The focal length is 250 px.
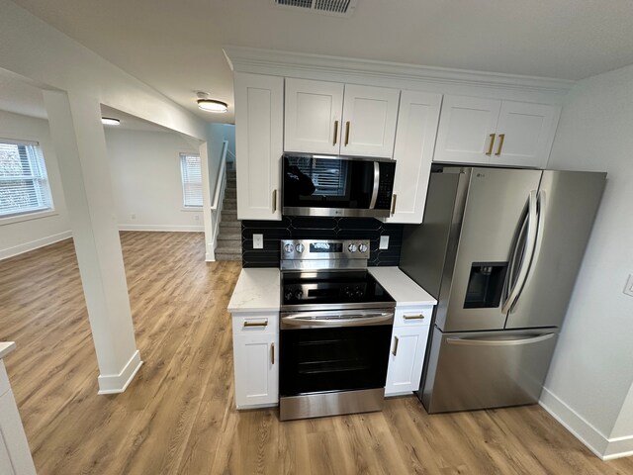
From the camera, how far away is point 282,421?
1.80 metres

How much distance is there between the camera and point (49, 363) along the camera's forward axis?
7.32 feet

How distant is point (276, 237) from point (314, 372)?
1067 millimetres

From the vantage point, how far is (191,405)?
6.28ft

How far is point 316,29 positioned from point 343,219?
1300mm

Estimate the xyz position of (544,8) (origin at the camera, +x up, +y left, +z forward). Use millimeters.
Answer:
(974, -970, 1077)

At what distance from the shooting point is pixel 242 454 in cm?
159

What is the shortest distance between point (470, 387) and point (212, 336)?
7.87 feet

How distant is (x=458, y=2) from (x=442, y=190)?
100 cm

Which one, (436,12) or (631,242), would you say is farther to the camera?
(631,242)

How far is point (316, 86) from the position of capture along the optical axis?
1.67m

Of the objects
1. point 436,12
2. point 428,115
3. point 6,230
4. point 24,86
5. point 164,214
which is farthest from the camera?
point 164,214

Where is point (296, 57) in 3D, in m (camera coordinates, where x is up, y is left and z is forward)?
(1.13, 0.13, 1.60)

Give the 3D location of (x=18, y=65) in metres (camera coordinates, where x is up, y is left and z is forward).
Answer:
(0.83, 1.45, 1.23)

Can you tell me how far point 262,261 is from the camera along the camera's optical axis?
2189 mm

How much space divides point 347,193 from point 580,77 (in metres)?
1.79

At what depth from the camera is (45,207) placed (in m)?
5.15

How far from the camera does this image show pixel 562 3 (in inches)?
41.1

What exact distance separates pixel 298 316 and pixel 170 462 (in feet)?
3.81

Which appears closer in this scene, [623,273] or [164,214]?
[623,273]

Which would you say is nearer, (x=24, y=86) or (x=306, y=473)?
(x=306, y=473)

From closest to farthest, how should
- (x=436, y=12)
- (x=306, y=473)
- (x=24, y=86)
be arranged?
1. (x=436, y=12)
2. (x=306, y=473)
3. (x=24, y=86)

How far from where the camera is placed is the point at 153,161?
6.27 metres
